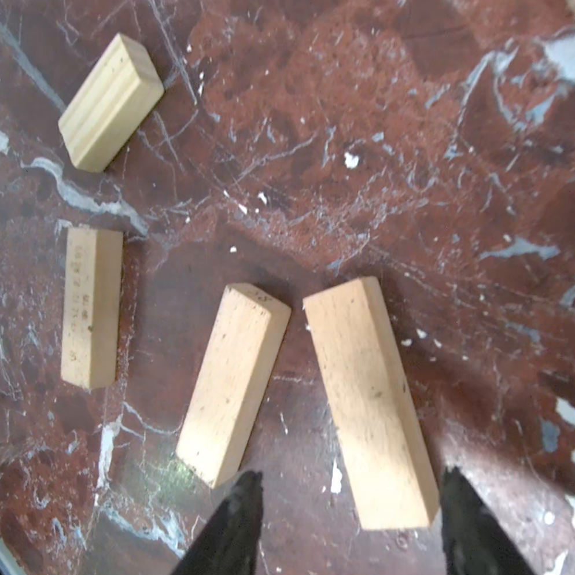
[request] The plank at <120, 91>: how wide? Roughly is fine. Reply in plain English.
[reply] In reality, the plank at <120, 91> is 3 cm wide.
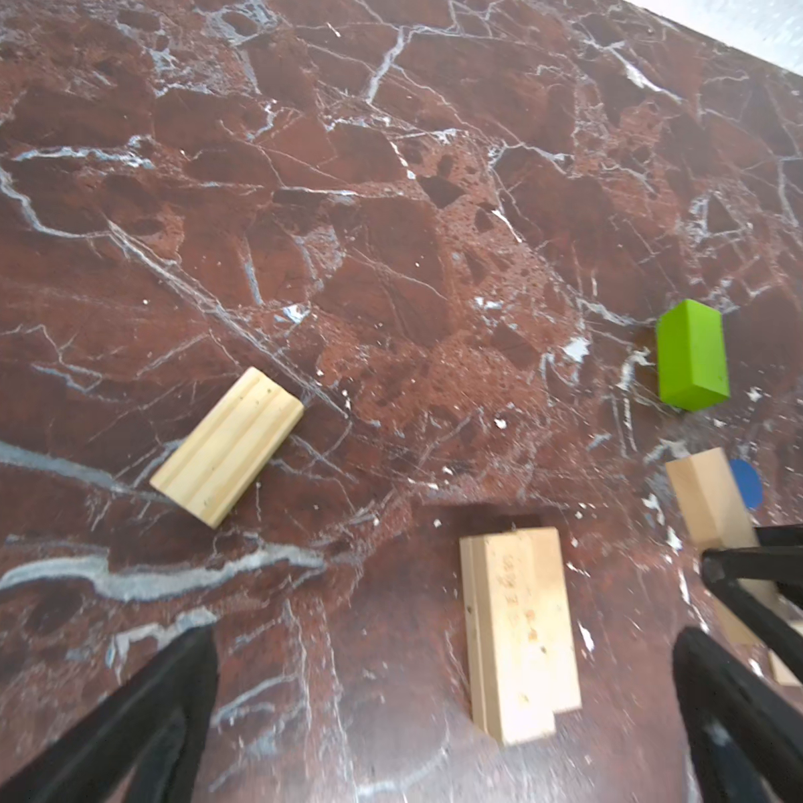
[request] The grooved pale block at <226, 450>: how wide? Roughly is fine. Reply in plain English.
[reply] In reality, the grooved pale block at <226, 450> is 3 cm wide.
